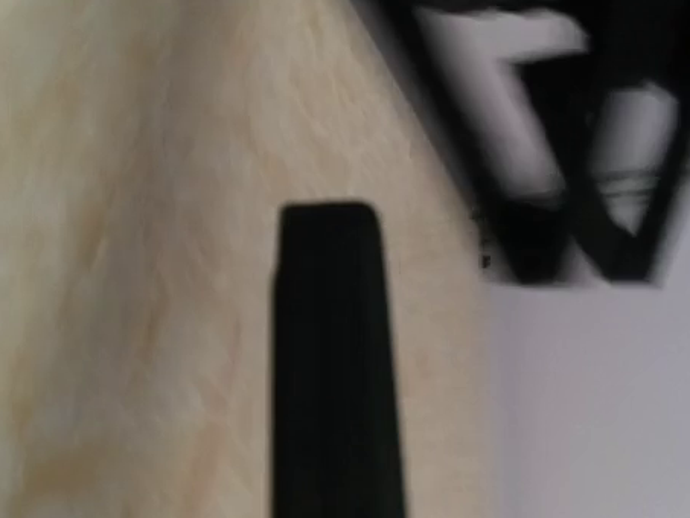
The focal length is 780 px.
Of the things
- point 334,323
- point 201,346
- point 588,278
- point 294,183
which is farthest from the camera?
point 588,278

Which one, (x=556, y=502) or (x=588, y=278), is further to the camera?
(x=588, y=278)

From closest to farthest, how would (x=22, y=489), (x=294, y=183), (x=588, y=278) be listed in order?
(x=22, y=489), (x=294, y=183), (x=588, y=278)

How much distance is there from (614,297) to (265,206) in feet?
1.65

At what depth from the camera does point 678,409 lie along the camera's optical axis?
724mm

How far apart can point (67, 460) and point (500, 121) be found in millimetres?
709

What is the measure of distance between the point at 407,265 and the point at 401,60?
1.776ft

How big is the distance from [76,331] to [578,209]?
253mm

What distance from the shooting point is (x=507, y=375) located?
0.85 meters

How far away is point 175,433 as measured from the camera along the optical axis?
1.195 ft

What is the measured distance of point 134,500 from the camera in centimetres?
32.8

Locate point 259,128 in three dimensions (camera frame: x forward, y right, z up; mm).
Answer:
(516, -57, 87)

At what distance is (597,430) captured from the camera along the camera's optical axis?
75.7cm

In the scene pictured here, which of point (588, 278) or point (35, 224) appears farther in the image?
point (588, 278)

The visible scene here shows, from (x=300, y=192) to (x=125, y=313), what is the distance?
211 millimetres

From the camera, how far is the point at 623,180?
36.64 inches

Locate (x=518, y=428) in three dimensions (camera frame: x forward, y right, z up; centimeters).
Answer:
(80.6, 18.6, -18.0)

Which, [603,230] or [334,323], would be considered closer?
[334,323]

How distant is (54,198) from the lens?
0.34 meters

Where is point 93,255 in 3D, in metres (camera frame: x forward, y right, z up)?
(0.348, -0.115, 0.002)

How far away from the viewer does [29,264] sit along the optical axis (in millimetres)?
312

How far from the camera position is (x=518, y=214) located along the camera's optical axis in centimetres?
13.8

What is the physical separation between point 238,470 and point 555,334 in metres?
0.55
